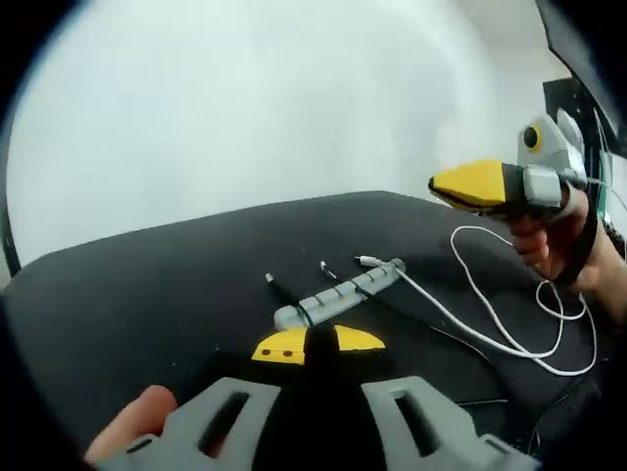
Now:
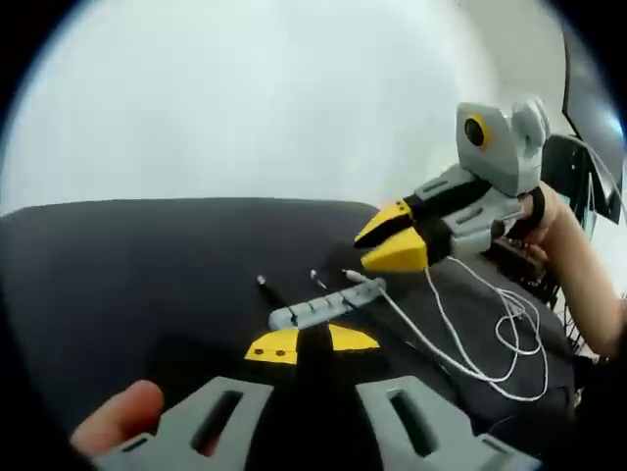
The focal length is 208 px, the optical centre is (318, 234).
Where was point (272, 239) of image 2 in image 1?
[283, 239]
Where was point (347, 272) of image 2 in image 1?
[360, 258]
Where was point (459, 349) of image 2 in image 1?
[497, 325]
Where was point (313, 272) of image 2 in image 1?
[323, 263]
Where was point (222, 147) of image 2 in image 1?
[225, 162]
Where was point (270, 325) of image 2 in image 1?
[276, 324]
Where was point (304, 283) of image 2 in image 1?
[313, 275]
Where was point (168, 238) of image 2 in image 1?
[179, 254]
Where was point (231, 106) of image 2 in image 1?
[225, 121]
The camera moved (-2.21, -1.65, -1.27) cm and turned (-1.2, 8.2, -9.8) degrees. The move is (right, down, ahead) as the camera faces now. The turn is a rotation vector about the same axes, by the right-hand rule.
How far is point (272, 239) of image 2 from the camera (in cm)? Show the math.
Same point in image 1: (283, 239)
Lens distortion: small
With the camera's turn undone = (283, 239) rotated by (1.2, -8.2, 9.8) degrees = (252, 226)
Shift in x = 252 − 272 = -20 px
Pixels from centre = 252 − 318 = -66 px
Depth = (focal length × move right − pixels from centre × move ahead) ÷ shift = (208 × (-2.21) − (-66) × (-1.27)) ÷ (-20) = (-459.68 − 83.82) ÷ (-20) = -543.5 ÷ (-20) = 27.2 cm
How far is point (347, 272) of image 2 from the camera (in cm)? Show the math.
Same point in image 1: (360, 258)
Lens distortion: small
With the camera's turn undone = (360, 258) rotated by (1.2, -8.2, 9.8) degrees = (326, 257)
Shift in x = 326 − 347 = -21 px
Pixels from centre = 326 − 318 = 8 px
Depth = (focal length × move right − pixels from centre × move ahead) ÷ shift = (208 × (-2.21) − 8 × (-1.27)) ÷ (-21) = (-459.68 − (-10.16)) ÷ (-21) = -449.52 ÷ (-21) = 21.4 cm
